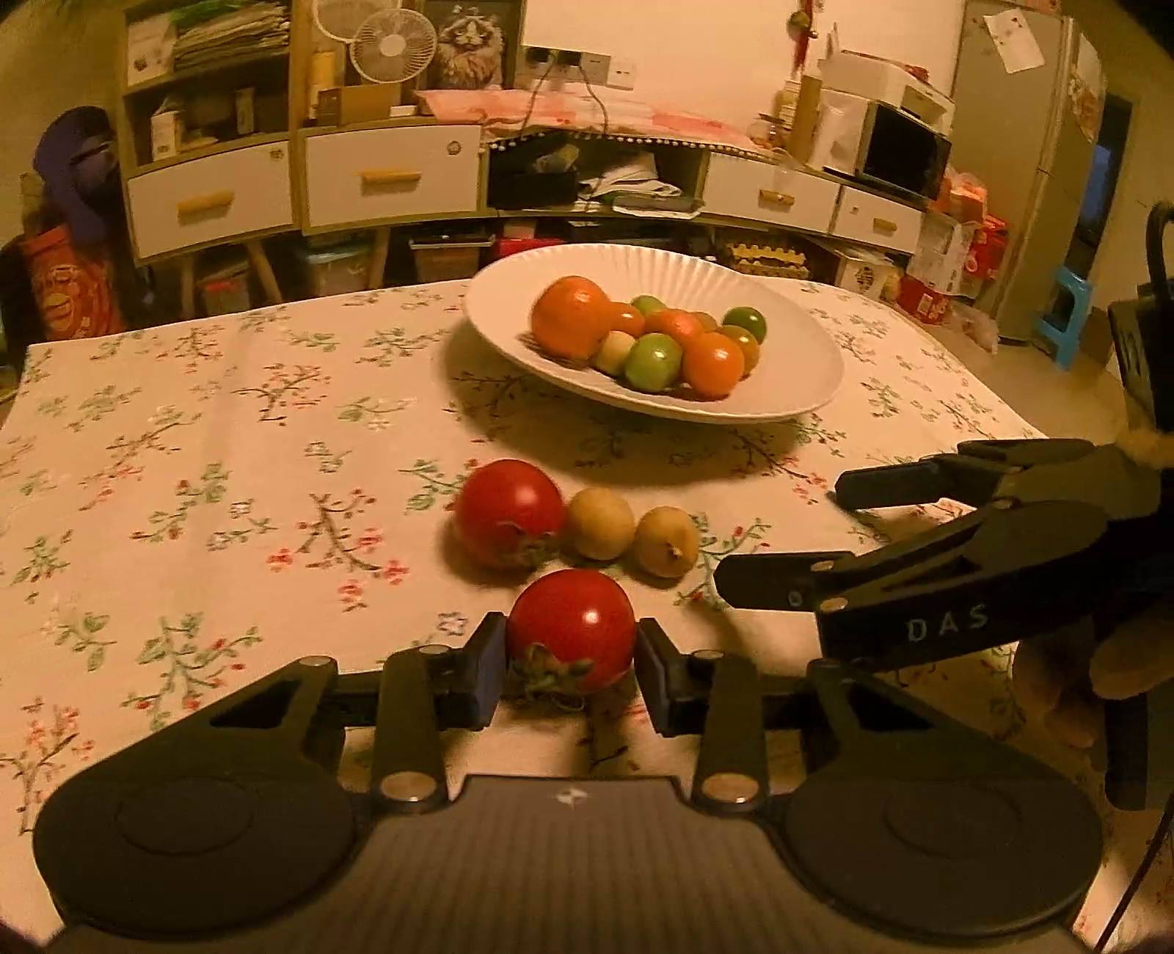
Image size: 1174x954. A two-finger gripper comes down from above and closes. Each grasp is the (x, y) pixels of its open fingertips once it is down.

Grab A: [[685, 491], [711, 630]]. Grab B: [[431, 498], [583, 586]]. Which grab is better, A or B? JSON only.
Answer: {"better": "B", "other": "slips"}

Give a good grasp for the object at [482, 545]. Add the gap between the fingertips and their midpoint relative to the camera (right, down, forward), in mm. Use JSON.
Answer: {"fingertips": [[455, 487], [605, 585]], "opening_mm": 71, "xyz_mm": [-17, 11, 197]}

